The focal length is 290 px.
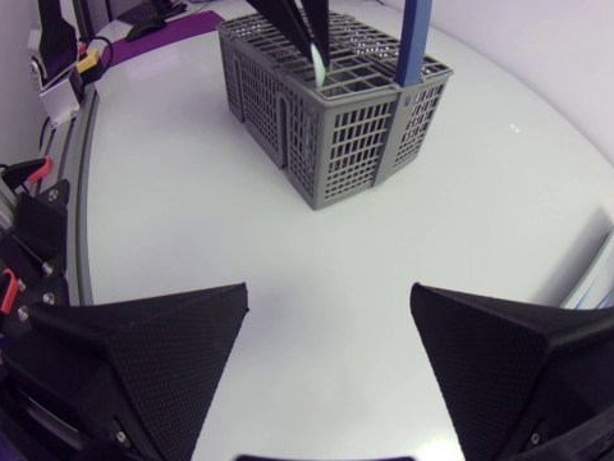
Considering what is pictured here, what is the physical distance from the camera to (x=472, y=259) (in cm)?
24.2

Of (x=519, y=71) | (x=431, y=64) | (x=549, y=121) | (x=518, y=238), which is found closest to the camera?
(x=431, y=64)

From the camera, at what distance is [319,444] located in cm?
16.2

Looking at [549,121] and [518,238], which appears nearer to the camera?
[518,238]

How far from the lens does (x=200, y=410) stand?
2.74 inches

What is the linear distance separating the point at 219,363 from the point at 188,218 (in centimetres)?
20.2

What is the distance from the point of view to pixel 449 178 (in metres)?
0.299

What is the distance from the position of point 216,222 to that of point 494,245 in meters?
0.273

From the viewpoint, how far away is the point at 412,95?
0.194 meters

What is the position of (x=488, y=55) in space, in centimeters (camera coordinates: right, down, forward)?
(47.3, -46.4, 55.8)

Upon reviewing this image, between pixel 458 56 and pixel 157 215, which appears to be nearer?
pixel 157 215

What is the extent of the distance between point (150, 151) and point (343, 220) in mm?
248

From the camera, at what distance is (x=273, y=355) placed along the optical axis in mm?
198

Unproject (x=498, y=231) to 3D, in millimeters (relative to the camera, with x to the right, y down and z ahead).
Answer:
(201, 3, 260)

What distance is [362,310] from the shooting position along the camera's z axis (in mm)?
218

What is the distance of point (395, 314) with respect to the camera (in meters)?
0.215

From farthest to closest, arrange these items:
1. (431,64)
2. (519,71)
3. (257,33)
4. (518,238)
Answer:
(519,71), (518,238), (257,33), (431,64)

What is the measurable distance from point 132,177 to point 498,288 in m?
0.401

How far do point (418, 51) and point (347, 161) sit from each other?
0.104m

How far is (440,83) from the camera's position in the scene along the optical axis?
0.697ft

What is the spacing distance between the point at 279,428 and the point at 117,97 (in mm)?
532

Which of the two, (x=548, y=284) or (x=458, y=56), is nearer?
(x=548, y=284)

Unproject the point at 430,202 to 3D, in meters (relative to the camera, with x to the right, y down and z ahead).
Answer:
(0.126, -0.027, 0.277)
